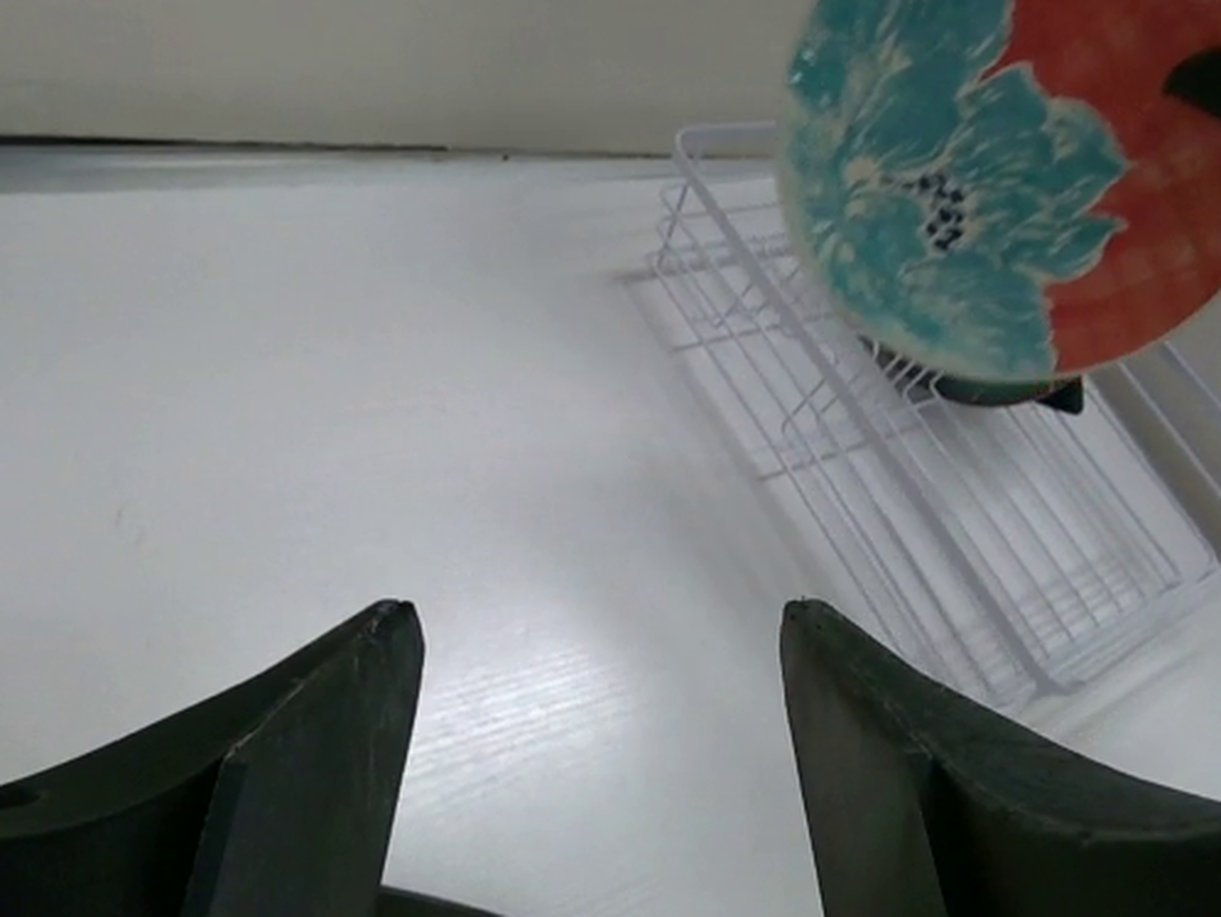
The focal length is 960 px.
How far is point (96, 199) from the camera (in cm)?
55.0
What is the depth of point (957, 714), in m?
0.095
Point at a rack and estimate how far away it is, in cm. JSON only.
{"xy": [1016, 547], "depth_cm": 68.5}
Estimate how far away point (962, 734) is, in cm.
8.9
